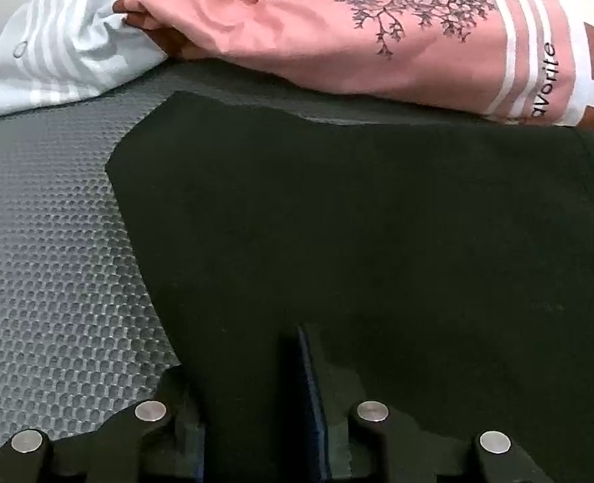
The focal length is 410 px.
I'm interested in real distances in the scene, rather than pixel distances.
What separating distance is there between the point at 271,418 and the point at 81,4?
0.289 m

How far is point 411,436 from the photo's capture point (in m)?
0.073

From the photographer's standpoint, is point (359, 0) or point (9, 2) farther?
point (9, 2)

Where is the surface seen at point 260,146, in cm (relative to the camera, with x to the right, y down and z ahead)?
(-1.6, -4.2, 17.8)

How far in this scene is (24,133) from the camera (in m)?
0.225

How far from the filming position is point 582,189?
18.9 cm

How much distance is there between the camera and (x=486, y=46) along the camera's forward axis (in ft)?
0.785

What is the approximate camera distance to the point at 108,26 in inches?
9.15

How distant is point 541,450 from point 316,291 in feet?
0.346

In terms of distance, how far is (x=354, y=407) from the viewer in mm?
84

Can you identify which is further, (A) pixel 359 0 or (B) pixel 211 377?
(A) pixel 359 0

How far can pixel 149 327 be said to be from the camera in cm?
15.9

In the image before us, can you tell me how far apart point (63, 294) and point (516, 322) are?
7.60 inches

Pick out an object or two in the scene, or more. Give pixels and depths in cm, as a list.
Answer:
- black pants (389, 243): 16.0 cm
- pink printed cloth (356, 30): 23.4 cm

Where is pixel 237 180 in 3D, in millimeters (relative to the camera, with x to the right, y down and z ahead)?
(-24, -25, 163)

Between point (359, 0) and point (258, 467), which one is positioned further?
point (359, 0)

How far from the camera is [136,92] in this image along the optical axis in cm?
26.8

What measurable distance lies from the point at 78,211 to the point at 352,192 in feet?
0.454
